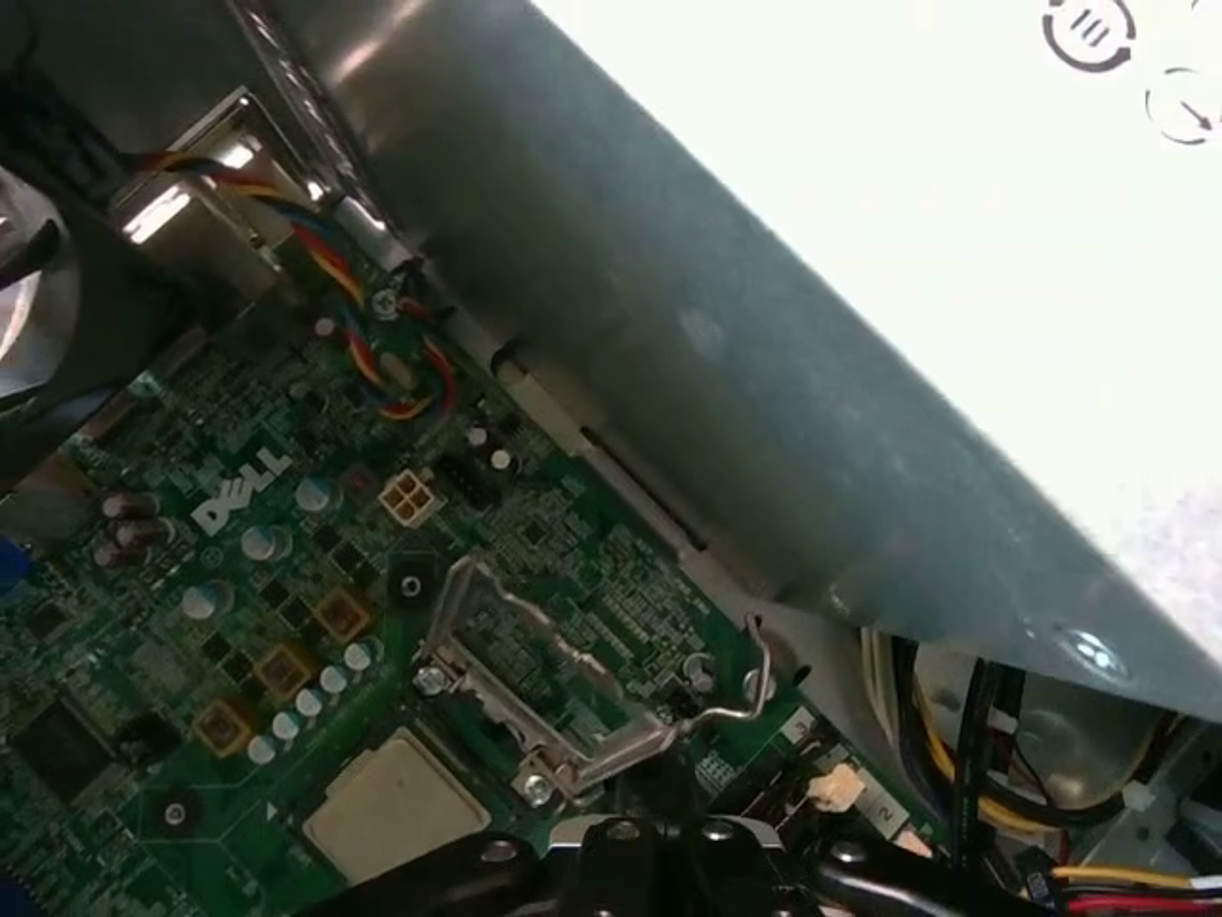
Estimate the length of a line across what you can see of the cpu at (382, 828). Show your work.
Physical size ≈ 3.3 cm
Opposite edges: (339, 869), (446, 768)
Size in pixels = sqrt((446 - 339)^2 + (869 - 768)^2) = 147 px
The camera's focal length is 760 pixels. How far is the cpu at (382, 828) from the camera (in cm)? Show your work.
Depth = focal length * physical size / size in pixels = 760 * 3.3 / 147 = 17.1 cm
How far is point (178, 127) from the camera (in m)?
0.150
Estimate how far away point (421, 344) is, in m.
0.191
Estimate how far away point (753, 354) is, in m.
0.069
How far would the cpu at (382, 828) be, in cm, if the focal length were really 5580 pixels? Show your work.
Depth = focal length * physical size / size in pixels = 5580 * 3.3 / 147 = 125.3 cm
